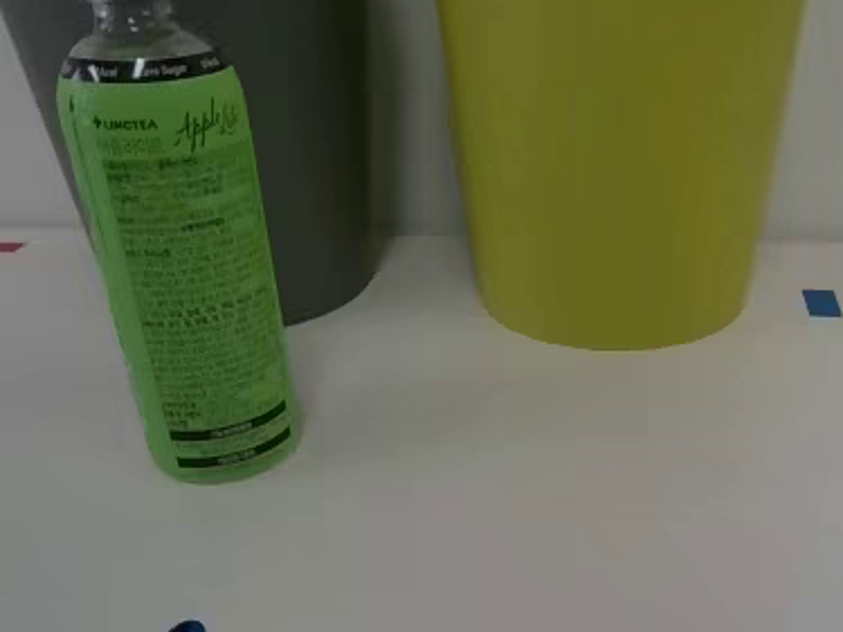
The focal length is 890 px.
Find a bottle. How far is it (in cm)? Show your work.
Pixel: (162, 158)
Edges: (89, 222), (256, 178)
Apparent span = √((256 - 89)² + (222 - 178)²) = 173 px
Actual span ≈ 6.2 cm
Depth = focal length × actual span / apparent span = 890 × 6.2 / 173 = 31.9 cm
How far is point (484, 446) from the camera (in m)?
0.39
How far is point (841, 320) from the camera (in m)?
0.50
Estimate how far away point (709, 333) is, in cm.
48.4
